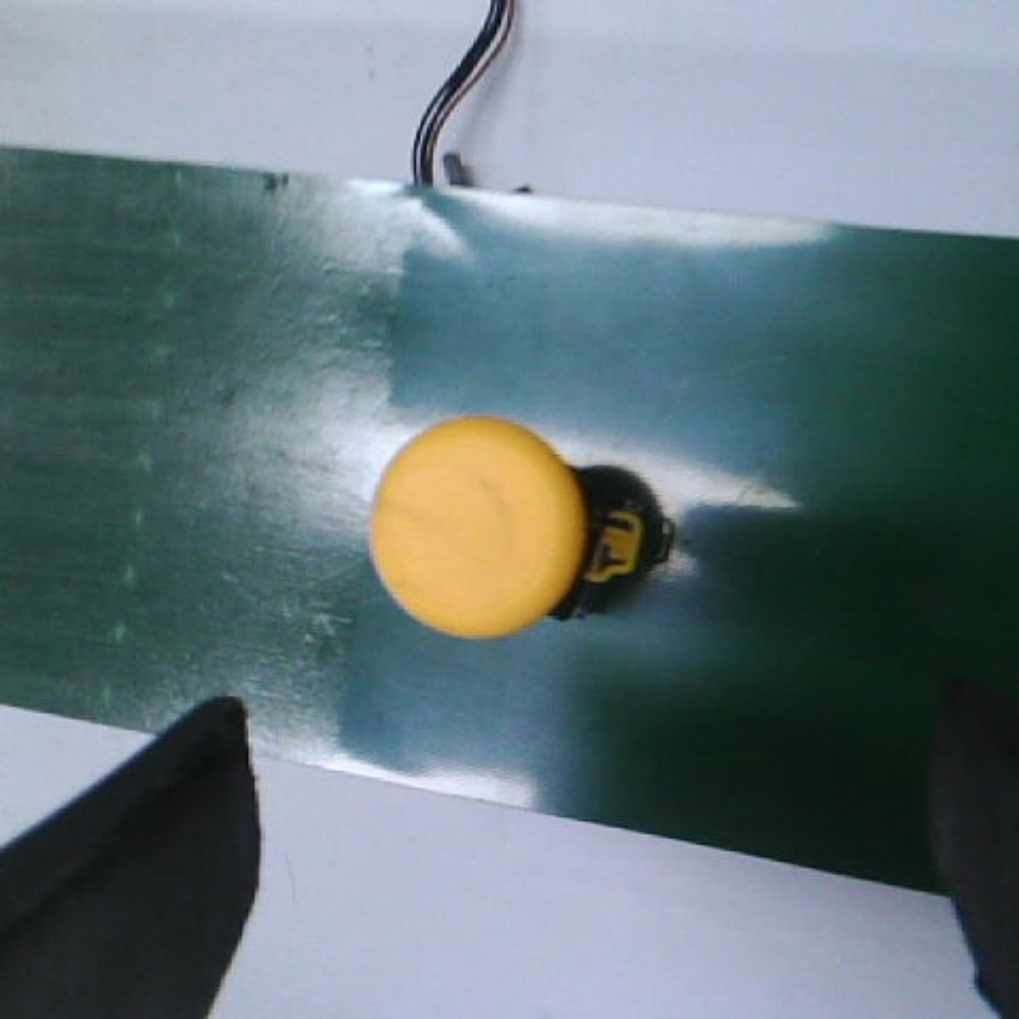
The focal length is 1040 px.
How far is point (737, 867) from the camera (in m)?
0.308
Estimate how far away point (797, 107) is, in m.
0.318
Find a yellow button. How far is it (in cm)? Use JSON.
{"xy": [478, 508], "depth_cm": 15.1}
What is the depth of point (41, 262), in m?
0.277
